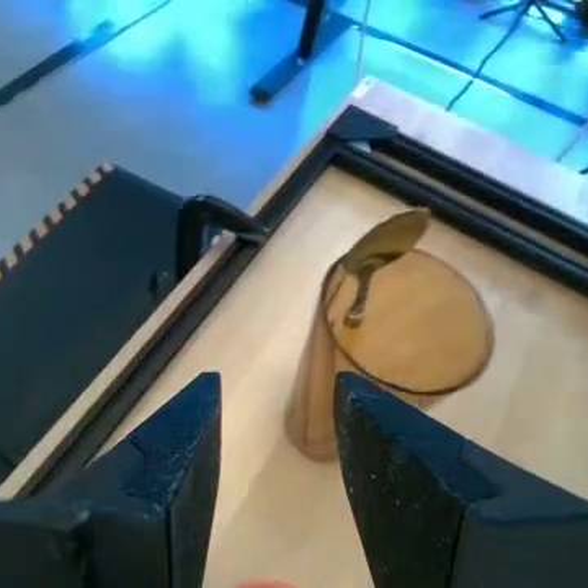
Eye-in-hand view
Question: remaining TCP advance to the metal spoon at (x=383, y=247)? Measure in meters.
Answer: Something like 0.178 meters.

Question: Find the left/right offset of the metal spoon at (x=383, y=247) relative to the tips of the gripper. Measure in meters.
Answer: Approximately 0.072 meters to the right.

